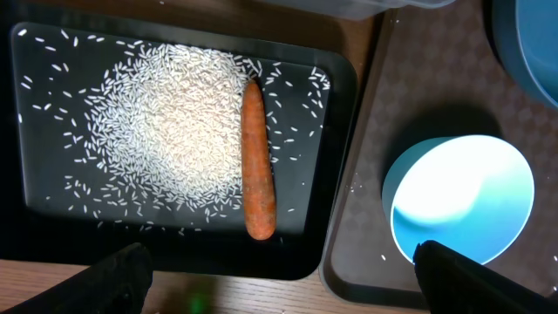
Actual length of the orange carrot, please. (in inches) Roughly is fine. Tell me briefly.
Maybe 5 inches.
Determine the distance from the orange carrot at x=257, y=161 to the black tray at x=52, y=217. (in inches) Roughly is fine. Tell me briefly.
It comes to 8 inches.
Does a 0.4 inches opening suffice to grasp the orange carrot across its width?
no
